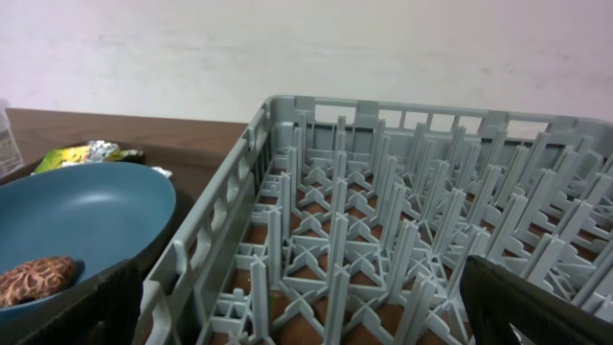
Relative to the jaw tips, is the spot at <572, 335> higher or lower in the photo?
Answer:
lower
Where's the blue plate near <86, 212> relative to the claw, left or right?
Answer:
left
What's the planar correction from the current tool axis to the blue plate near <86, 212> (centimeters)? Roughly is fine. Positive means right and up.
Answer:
(-25, -12)
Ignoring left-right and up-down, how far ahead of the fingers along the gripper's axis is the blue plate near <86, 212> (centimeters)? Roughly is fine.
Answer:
23
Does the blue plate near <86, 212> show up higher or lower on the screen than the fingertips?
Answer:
higher
